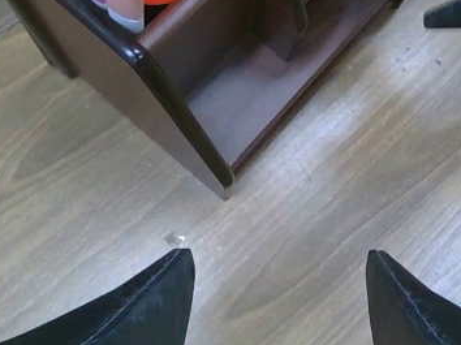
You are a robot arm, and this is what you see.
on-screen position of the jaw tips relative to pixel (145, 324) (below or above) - Above
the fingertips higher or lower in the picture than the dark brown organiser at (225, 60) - Lower
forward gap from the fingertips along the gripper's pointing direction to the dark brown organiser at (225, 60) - 6.2 inches
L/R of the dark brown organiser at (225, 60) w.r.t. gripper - Left
